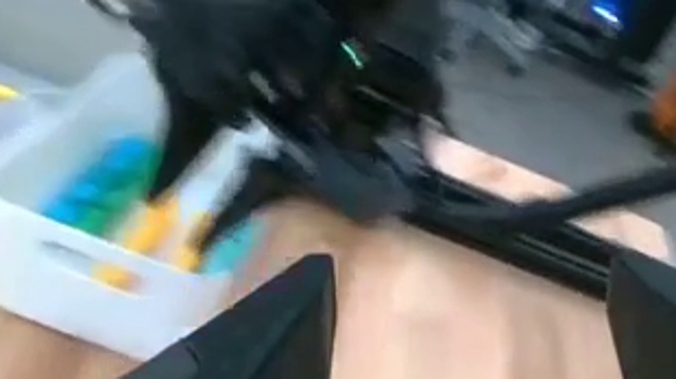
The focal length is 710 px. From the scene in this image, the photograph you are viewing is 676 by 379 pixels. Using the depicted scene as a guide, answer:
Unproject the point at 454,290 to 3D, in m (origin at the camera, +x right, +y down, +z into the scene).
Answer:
(0.093, 0.079, 0.551)

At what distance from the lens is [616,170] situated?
2862mm

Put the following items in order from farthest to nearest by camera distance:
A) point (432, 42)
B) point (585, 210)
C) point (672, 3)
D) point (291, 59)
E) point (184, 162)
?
point (672, 3) > point (585, 210) > point (432, 42) > point (184, 162) > point (291, 59)

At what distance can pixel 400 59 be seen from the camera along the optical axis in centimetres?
51.7

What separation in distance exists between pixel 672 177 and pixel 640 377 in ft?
1.626

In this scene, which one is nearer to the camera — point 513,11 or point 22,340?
point 22,340

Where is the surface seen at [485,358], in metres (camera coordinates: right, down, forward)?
(0.106, 0.121, 0.501)

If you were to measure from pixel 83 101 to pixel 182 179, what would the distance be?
102mm

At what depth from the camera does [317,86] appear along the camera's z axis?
13.78 inches

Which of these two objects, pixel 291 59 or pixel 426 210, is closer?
pixel 291 59

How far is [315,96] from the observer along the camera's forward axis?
35.4 centimetres

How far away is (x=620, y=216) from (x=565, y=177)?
203.6cm

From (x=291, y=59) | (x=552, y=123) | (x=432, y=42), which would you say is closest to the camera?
(x=291, y=59)

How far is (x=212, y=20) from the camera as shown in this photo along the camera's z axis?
0.323m

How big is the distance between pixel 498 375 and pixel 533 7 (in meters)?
3.535

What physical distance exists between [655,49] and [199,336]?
411.6cm

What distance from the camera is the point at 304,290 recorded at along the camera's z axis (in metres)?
0.092

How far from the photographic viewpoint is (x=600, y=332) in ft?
1.859

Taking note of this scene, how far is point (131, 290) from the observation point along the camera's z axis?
382 mm

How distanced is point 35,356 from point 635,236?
56.4 cm

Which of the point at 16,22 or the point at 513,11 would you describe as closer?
the point at 16,22

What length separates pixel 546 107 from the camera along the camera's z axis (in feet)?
10.371

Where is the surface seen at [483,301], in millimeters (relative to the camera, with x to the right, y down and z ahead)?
(116, 89, 552)
